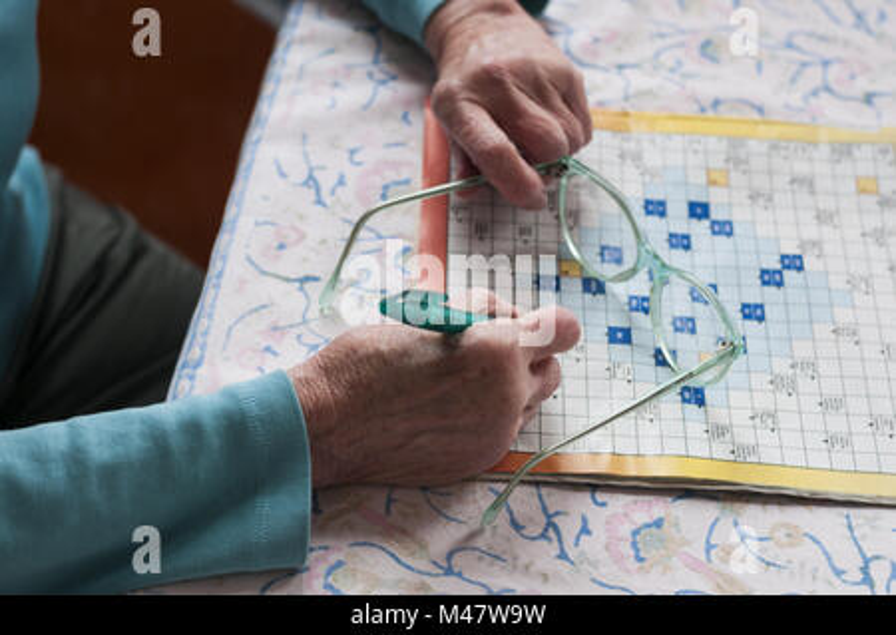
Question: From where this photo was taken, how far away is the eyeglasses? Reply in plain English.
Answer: Seen from the camera, the eyeglasses lies at a depth of 70.7 centimeters.

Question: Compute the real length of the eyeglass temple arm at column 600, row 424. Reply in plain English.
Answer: The physical length of the eyeglass temple arm at column 600, row 424 comes to roughly 13.8 centimeters.

